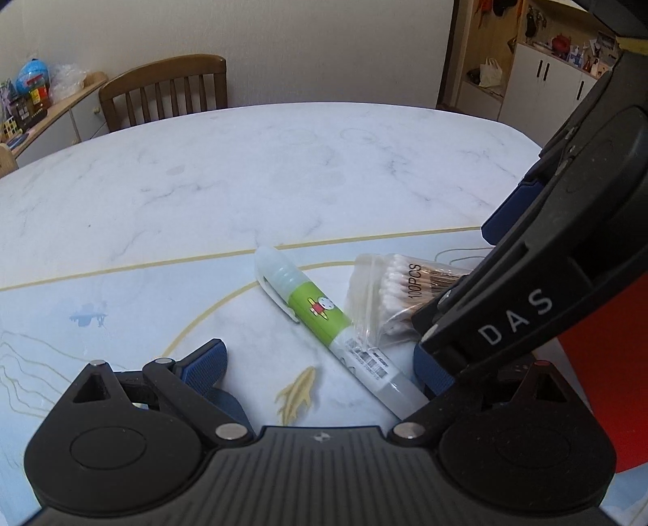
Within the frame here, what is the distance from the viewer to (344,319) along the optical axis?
0.511 feet

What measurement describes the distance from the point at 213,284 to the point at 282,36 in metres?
1.012

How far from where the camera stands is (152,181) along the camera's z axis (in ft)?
0.878

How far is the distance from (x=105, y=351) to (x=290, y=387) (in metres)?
0.119

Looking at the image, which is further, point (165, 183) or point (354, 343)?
point (165, 183)

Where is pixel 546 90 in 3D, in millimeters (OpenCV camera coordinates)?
(1599, -1270, 1405)

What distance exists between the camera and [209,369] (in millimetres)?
116

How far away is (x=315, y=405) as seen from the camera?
14.1 cm

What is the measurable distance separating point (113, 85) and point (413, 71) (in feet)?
3.639

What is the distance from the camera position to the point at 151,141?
332 millimetres

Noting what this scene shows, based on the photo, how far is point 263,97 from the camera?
0.962 meters

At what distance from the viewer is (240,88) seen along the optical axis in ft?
2.988

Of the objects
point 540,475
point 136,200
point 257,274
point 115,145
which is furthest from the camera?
point 115,145

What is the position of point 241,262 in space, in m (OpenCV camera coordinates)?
(-0.054, -0.005, 0.201)

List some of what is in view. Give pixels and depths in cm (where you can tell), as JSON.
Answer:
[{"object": "red box", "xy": [599, 364]}, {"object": "round marble table", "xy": [283, 161], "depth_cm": 28.8}, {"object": "wooden chair", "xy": [173, 69], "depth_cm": 73.6}]

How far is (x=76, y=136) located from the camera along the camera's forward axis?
0.584 meters

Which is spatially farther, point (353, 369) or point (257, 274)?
point (257, 274)

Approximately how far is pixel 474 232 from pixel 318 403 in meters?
0.187
